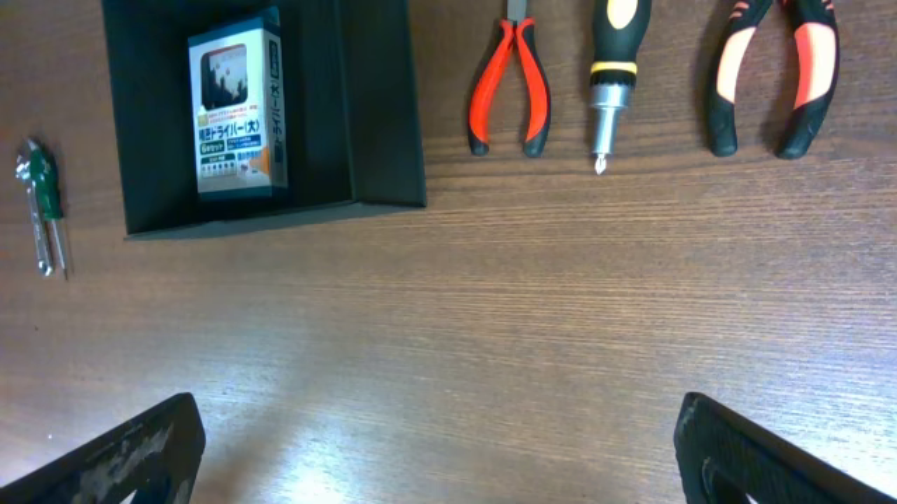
- Relative to the gripper, where exactly is the box at (x=346, y=67): left/right, above/below, ahead/behind (mm)? No need to be exact. Return JSON. Positive means right and down and forward.
- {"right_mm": -54, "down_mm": -59, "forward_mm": 192}
- What is the depth gap between the gripper fingertips and the pliers at (x=723, y=139), along the approach direction only (mm)? No need to be exact. Return JSON.
- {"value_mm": 167}
- Operator question: how far should I jog the arm left/right and up/down to center on the pliers at (x=723, y=139) (mm)? No need to be exact. Return JSON. Count right and down as positive.
- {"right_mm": 144, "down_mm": -26}
